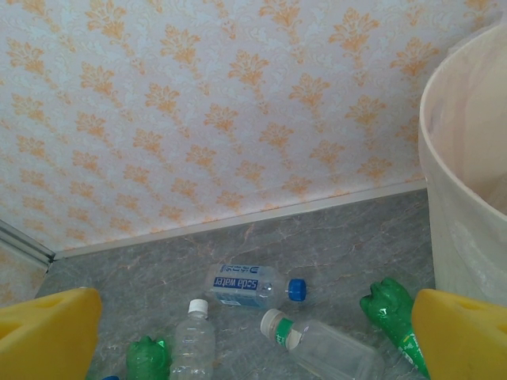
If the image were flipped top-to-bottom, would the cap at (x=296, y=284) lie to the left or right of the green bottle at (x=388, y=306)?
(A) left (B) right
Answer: (A) left
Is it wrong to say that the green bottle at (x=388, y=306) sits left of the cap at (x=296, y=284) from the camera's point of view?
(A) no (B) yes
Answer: (B) yes
